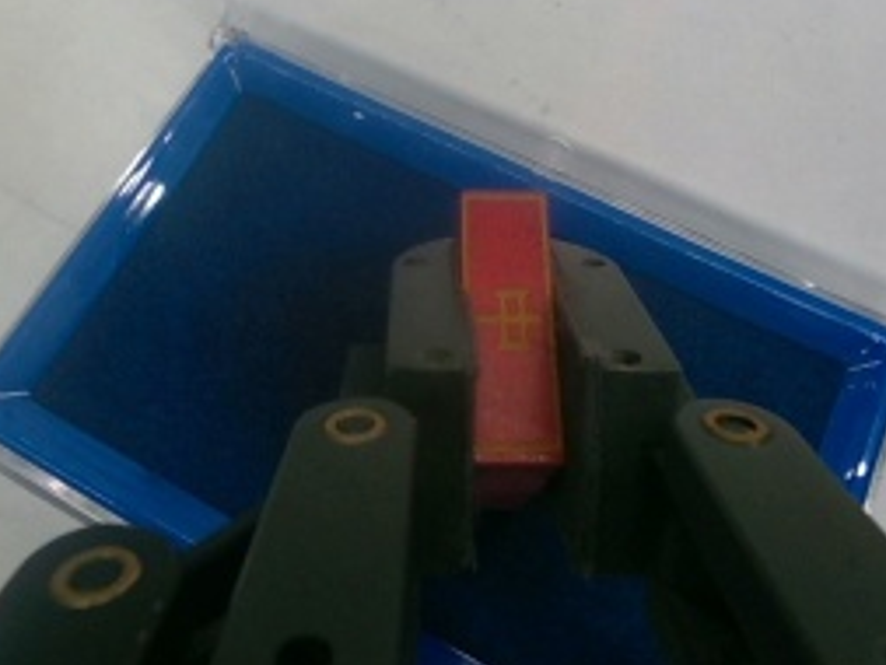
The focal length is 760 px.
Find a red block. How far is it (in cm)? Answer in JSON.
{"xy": [506, 348], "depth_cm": 9.1}
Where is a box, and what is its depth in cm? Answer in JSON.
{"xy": [215, 302], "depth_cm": 12.8}
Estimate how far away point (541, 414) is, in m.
0.087
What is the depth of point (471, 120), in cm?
15.9
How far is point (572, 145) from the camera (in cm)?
15.6
